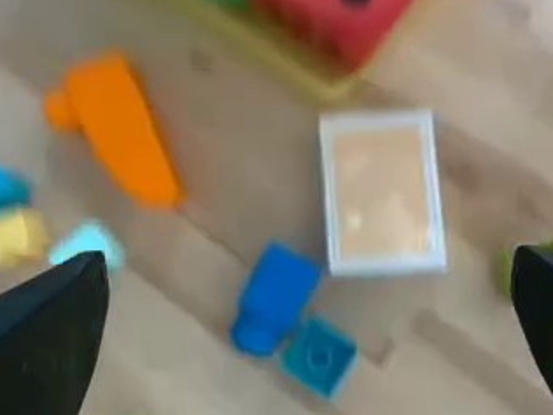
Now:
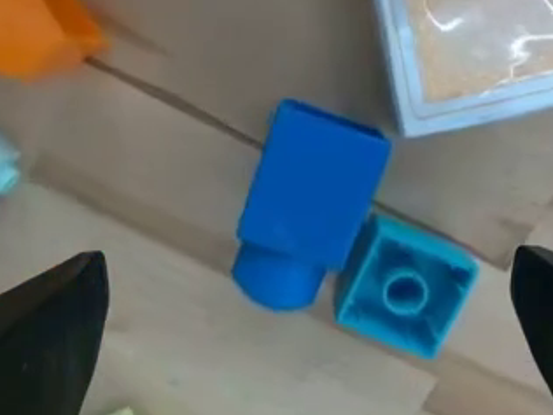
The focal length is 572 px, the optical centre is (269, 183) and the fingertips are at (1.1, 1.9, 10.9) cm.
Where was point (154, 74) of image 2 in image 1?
[207, 223]
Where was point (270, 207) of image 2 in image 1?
[258, 292]
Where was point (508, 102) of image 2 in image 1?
[381, 263]
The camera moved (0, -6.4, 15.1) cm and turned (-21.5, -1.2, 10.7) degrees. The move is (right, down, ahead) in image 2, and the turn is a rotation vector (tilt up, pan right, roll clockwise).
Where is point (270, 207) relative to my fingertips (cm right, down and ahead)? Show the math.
In image 1: (258, 292)
Lens distortion: small
With the camera's turn undone = (258, 292) rotated by (21.5, 1.2, -10.7) degrees = (270, 75)
Shift in y = 75 - 207 = -132 px
Pixels from centre = 75 - 183 = -108 px
Depth = (focal length × move down - pixels from centre × move ahead) / shift = (572 × (-6.4) - (-108) × 15.1) / (-132) = (-3660.8 - (-1630.8)) / (-132) = -2030 / (-132) = 15.4 cm
Right of the camera = (x - centre x) × depth / focal length = (270 - 269) × 15.4 / 572 = 0.0 cm
Down from the camera = (y - centre y) × depth / focal length = (207 - 183) × 15.4 / 572 = 0.6 cm
Offset = (right, down, depth) - fingertips = (0.0, 0.6, 15.4) - (1.1, 1.9, 10.9) = (-1.1, -1.3, 4.5) cm
Would the fingertips close on that exact spot? no
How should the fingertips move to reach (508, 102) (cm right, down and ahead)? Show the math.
In image 1: (381, 263)
Lens distortion: small
With the camera's turn undone = (381, 263) rotated by (21.5, 1.2, -10.7) degrees = (389, 22)
Shift in x = 389 - 508 = -119 px
Pixels from centre = 389 - 269 = 120 px
Depth = (focal length × move right - pixels from centre × move ahead) / shift = (572 × 0 - 120 × 15.1) / (-119) = (0 - 1812) / (-119) = -1812 / (-119) = 15.2 cm
Right of the camera = (x - centre x) × depth / focal length = (508 - 269) × 15.2 / 572 = 6.4 cm
Down from the camera = (y - centre y) × depth / focal length = (102 - 183) × 15.2 / 572 = -2.2 cm
Offset = (right, down, depth) - fingertips = (6.4, -2.2, 15.2) - (1.1, 1.9, 10.9) = (5.3, -4.1, 4.3) cm
Would the fingertips close on that exact spot? no
